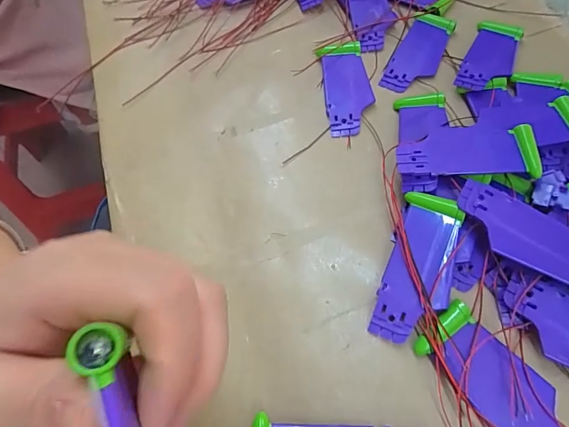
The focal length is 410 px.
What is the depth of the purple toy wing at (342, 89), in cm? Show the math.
Endpoints: (339, 44), (354, 136)
Actual span ≈ 7.4 cm
Span in pixels = √((354 − 339)² + (136 − 44)²) = 93 px
Depth = focal length × actual span / span in pixels = 410 × 7.4 / 93 = 32.6 cm
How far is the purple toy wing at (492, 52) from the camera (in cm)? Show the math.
Endpoints: (499, 24), (477, 91)
Actual span ≈ 5.7 cm
Span in pixels = √((499 − 477)² + (91 − 24)²) = 71 px
Depth = focal length × actual span / span in pixels = 410 × 5.7 / 71 = 32.9 cm
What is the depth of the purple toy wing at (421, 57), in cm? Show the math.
Endpoints: (437, 15), (398, 93)
Actual span ≈ 7.3 cm
Span in pixels = √((437 − 398)² + (93 − 15)²) = 87 px
Depth = focal length × actual span / span in pixels = 410 × 7.3 / 87 = 34.4 cm
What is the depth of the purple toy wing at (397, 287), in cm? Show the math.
Endpoints: (442, 197), (400, 343)
Actual span ≈ 9.0 cm
Span in pixels = √((442 − 400)² + (343 − 197)²) = 152 px
Depth = focal length × actual span / span in pixels = 410 × 9.0 / 152 = 24.3 cm
